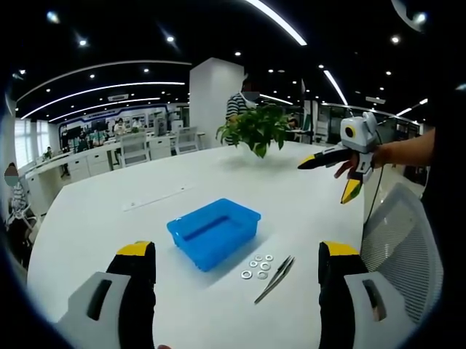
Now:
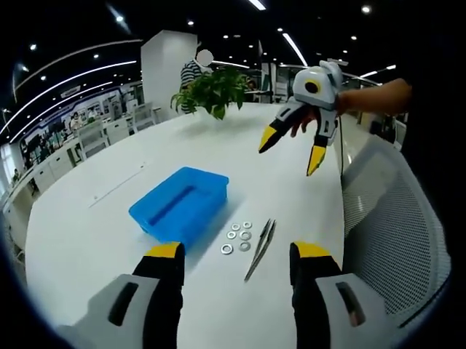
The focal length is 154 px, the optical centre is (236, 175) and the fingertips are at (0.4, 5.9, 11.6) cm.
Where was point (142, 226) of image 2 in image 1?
[175, 240]
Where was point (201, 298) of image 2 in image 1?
[211, 313]
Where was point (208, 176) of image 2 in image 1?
[243, 210]
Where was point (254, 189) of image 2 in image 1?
[282, 228]
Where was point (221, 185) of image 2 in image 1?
[253, 220]
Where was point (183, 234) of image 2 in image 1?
[210, 255]
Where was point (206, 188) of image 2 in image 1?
[239, 220]
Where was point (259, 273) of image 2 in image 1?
[270, 299]
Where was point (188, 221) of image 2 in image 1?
[218, 245]
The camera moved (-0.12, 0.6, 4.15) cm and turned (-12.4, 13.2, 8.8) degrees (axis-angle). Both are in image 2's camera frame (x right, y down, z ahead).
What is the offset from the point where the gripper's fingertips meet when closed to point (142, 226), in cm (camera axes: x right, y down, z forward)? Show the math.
In image 1: (175, 240)
Lens distortion: too large to triangulate
Estimated depth ≈ 19.5 cm
Right of the camera ≈ -14.4 cm
Down from the camera ≈ 7.9 cm
From the fingertips = (right, down, depth) − fingertips = (-14.4, 7.9, 19.5) − (0.4, 5.9, 11.6) = (-14.8, 2.0, 7.9) cm
Between the fingers? no
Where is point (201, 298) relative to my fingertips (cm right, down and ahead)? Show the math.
In image 1: (211, 313)
Lens distortion: too large to triangulate
Estimated depth ≈ 15.1 cm
Right of the camera ≈ -4.6 cm
Down from the camera ≈ 16.3 cm
From the fingertips = (right, down, depth) − fingertips = (-4.6, 16.3, 15.1) − (0.4, 5.9, 11.6) = (-5.0, 10.4, 3.5) cm
Between the fingers? no
